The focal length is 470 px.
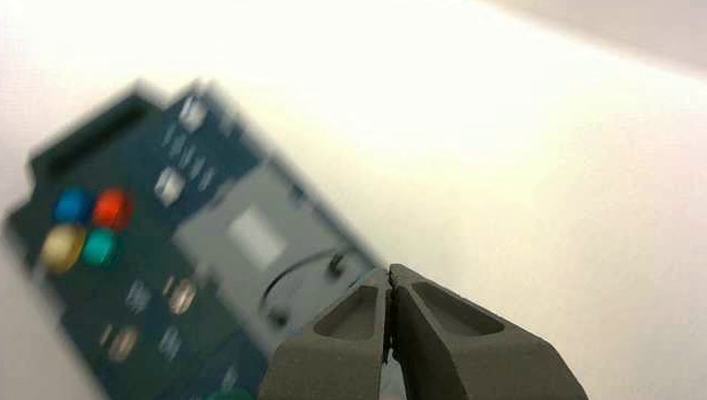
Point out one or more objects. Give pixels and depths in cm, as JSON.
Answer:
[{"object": "box", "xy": [174, 301], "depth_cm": 36.1}]

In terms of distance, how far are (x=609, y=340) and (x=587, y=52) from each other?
13.25 inches

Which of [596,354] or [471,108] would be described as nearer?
[596,354]

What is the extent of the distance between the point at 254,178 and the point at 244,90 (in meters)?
0.181

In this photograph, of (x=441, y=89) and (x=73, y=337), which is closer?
(x=73, y=337)

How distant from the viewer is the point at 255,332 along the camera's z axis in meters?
0.351

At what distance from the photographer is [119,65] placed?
1.834 ft

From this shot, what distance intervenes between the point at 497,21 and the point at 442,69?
0.104 meters

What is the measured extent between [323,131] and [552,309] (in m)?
0.297

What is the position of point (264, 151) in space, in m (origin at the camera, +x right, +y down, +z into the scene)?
(-0.079, -0.043, 0.413)

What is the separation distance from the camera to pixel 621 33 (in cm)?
54.1

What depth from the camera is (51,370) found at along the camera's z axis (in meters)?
0.426

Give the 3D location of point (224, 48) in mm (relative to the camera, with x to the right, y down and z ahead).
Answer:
(-155, -183, 565)

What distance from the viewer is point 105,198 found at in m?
0.388

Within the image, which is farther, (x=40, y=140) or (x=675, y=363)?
(x=40, y=140)

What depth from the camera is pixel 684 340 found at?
0.428 meters

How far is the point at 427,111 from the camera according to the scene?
1.727ft

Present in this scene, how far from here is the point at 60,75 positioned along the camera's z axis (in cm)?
55.4
